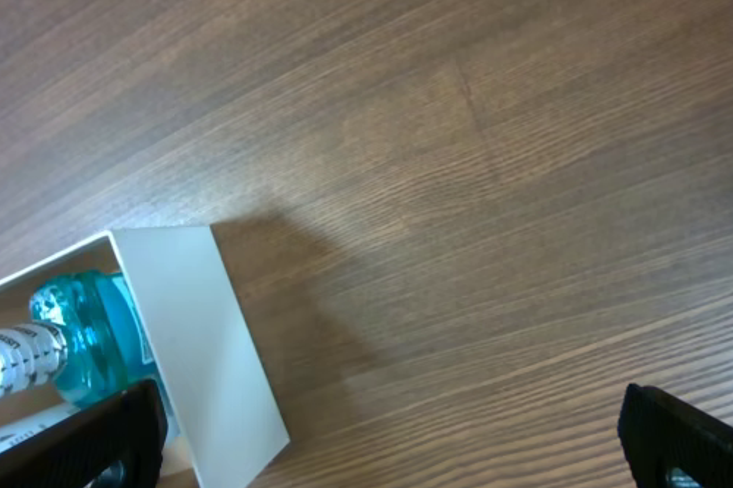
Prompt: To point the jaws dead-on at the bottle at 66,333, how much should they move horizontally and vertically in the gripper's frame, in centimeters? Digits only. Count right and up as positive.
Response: -18.2, -8.4

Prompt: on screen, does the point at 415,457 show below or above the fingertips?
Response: below

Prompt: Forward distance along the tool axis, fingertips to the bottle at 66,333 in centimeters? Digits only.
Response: 13.3

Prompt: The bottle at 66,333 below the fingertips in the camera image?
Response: no

